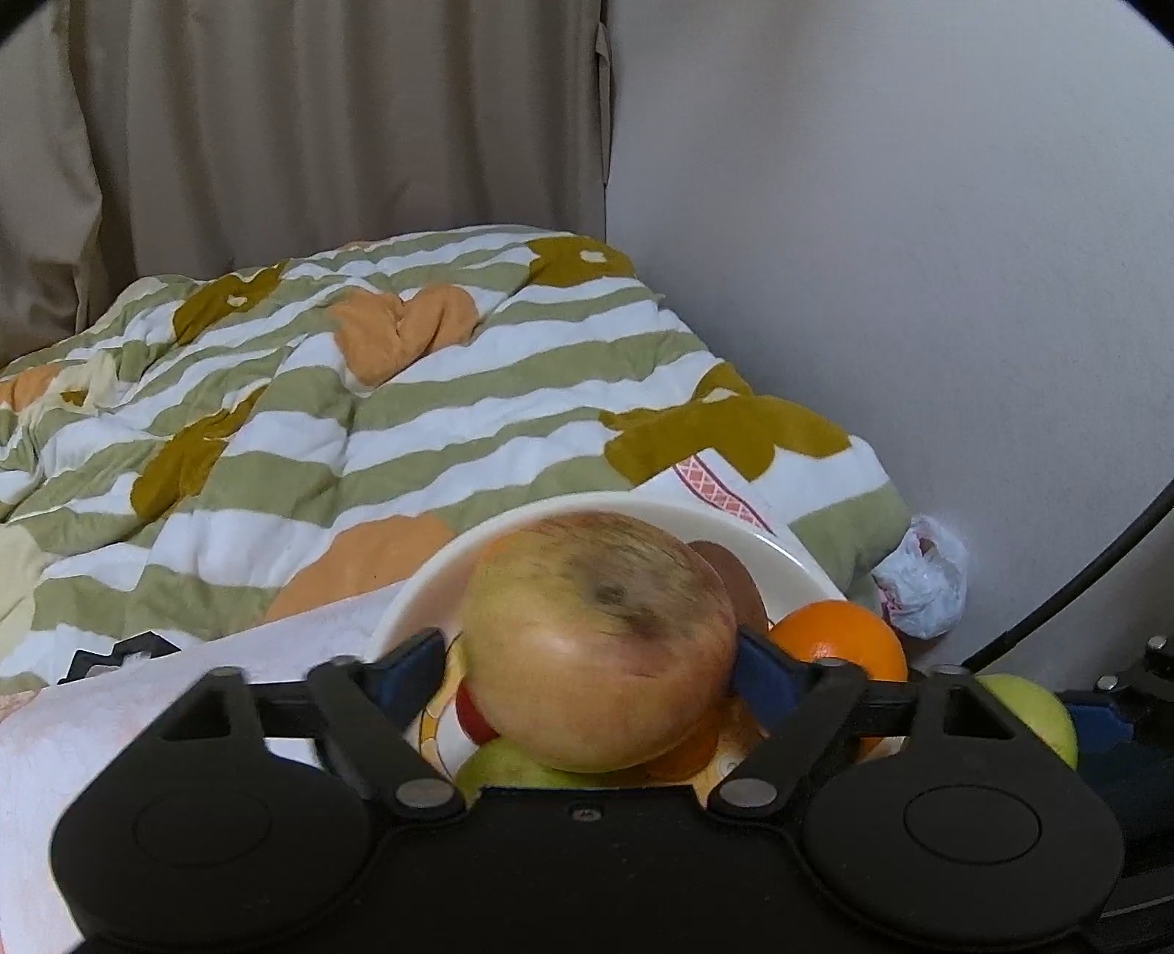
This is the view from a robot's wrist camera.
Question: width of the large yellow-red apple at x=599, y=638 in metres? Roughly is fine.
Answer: roughly 0.06 meters

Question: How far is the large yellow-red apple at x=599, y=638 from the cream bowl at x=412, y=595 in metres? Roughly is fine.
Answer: 0.11 meters

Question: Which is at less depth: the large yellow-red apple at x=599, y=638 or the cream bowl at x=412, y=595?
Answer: The large yellow-red apple, by the look of it.

